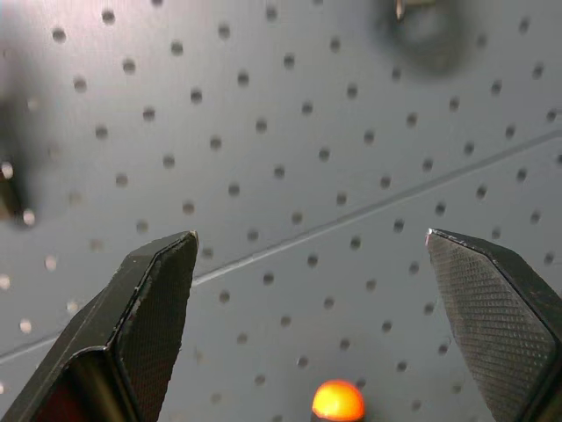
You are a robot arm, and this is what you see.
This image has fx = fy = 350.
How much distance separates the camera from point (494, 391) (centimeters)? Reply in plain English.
From the lens, point (494, 391) is about 7.3 centimeters away.
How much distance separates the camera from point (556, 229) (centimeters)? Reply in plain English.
From the lens, point (556, 229) is about 20.3 centimeters away.
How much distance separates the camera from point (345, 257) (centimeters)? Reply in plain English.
From the lens, point (345, 257) is about 19.2 centimeters away.
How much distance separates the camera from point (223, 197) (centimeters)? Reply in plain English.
From the lens, point (223, 197) is about 18.1 centimeters away.
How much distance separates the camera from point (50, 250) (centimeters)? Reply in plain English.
From the lens, point (50, 250) is about 17.3 centimeters away.
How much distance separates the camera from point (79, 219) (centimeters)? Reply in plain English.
From the lens, point (79, 219) is about 17.3 centimeters away.
